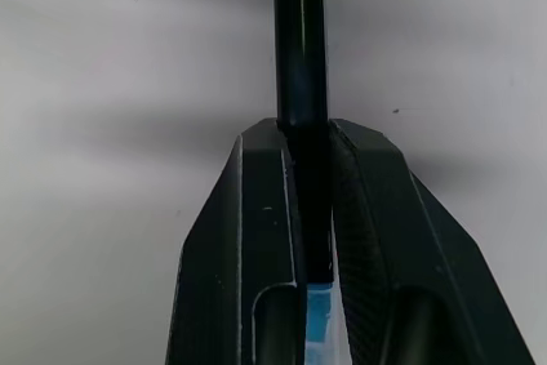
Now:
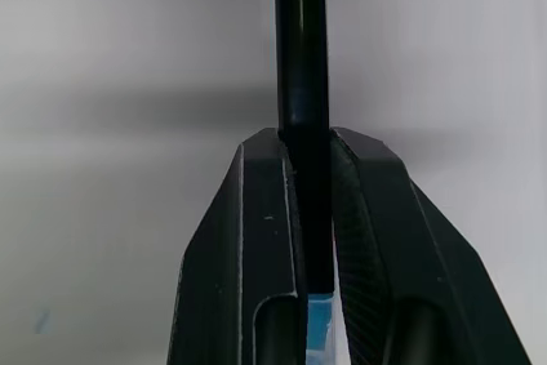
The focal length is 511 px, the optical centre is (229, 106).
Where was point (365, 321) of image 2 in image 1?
on the gripper
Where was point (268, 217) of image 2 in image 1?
on the gripper
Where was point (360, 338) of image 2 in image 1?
on the gripper
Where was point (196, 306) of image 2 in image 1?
on the gripper
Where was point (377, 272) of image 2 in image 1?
on the gripper
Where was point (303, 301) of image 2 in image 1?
on the gripper
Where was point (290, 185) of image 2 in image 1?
on the gripper
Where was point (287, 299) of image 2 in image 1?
on the gripper
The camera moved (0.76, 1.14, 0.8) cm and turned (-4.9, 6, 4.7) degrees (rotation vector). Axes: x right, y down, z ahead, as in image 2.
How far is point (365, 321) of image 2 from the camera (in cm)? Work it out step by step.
In image 1: it moves with the camera, so can't triangulate
Depth by eye ~ 6.8 cm
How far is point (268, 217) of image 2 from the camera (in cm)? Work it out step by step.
In image 1: it moves with the camera, so can't triangulate
Depth by eye ~ 6.8 cm
